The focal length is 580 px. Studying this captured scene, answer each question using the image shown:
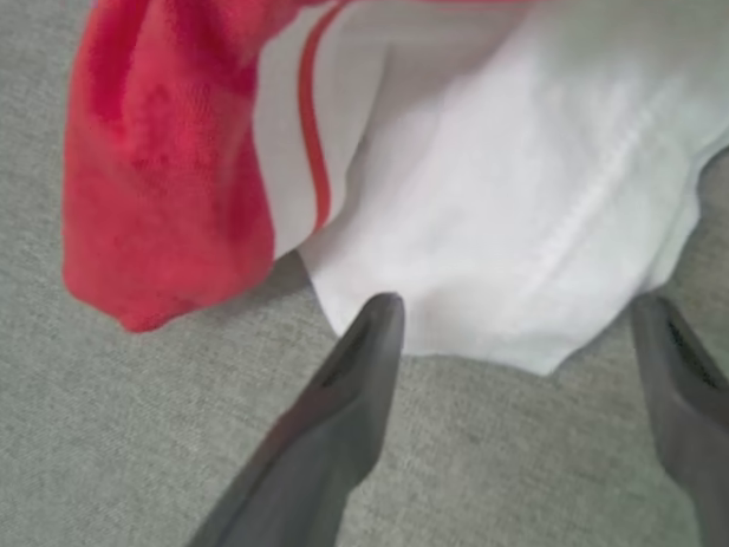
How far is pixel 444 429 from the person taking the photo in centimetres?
12.9

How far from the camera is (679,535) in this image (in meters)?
0.106

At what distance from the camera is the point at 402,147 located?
124 mm

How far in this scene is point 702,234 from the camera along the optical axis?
0.356 ft

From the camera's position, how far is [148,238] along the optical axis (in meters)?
0.110

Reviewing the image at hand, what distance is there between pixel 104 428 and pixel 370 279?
90 mm

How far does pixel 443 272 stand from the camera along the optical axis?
0.120 meters

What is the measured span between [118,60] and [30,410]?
5.02 inches

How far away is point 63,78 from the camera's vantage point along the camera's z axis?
18.6cm

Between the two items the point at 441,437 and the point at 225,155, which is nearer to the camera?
the point at 225,155

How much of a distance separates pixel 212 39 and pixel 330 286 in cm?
6.5

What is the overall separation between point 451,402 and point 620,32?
8.3 cm

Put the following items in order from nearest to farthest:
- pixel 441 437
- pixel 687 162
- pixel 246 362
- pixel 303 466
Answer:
pixel 303 466, pixel 687 162, pixel 441 437, pixel 246 362

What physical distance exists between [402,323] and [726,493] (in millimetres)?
60

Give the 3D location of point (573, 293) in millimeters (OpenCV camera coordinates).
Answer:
(40, 4, 107)

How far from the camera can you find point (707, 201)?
109 mm

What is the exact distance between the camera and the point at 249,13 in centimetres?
7.9

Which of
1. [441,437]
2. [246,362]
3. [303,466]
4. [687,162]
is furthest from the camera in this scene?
[246,362]

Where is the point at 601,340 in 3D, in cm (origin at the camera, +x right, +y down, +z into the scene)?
(4.9, 1.4, 11.5)

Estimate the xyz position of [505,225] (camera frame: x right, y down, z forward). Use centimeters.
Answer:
(2.7, -1.0, 11.1)

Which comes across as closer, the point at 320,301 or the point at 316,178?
the point at 316,178

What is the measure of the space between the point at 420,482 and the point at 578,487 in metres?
0.036
